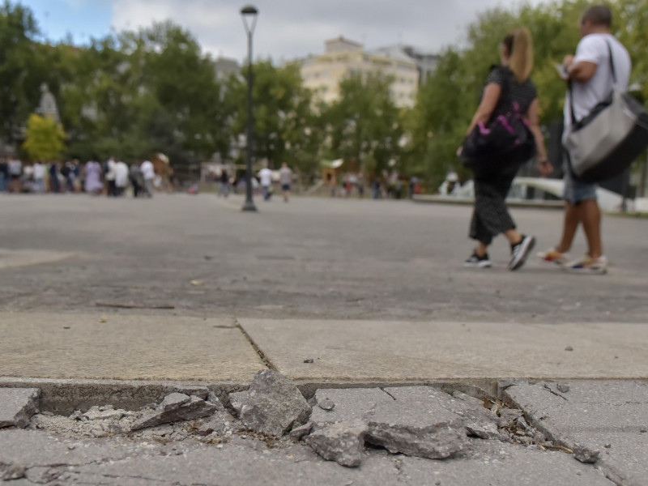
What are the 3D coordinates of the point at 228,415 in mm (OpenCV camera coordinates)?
(-277, 503, 1856)

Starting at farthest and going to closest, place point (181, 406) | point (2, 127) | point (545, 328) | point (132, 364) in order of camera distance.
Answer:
1. point (2, 127)
2. point (545, 328)
3. point (132, 364)
4. point (181, 406)

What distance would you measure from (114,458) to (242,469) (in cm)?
32

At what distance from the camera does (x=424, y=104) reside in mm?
45129

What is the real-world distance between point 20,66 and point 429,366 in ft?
224

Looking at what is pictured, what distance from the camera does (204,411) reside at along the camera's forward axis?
183 cm

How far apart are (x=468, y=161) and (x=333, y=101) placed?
197ft

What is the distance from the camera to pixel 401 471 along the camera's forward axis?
1521 mm

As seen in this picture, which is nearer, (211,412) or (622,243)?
(211,412)

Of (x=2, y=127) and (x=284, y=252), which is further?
(x=2, y=127)

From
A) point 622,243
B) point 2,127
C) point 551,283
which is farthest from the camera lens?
point 2,127

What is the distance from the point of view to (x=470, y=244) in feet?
29.0

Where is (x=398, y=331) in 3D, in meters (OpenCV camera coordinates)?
(0.34, 0.41, 2.91)

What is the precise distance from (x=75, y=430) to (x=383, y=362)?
105cm

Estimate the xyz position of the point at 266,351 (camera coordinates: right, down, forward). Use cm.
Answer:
(-21, 41, 237)

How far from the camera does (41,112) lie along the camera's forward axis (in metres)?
70.0

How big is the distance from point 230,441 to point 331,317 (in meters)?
1.78

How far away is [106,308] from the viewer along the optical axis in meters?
3.47

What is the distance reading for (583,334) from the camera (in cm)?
304

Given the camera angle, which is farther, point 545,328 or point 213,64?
point 213,64

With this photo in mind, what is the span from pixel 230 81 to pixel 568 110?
200ft

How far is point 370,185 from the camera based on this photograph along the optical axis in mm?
66592

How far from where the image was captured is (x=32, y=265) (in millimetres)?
5157
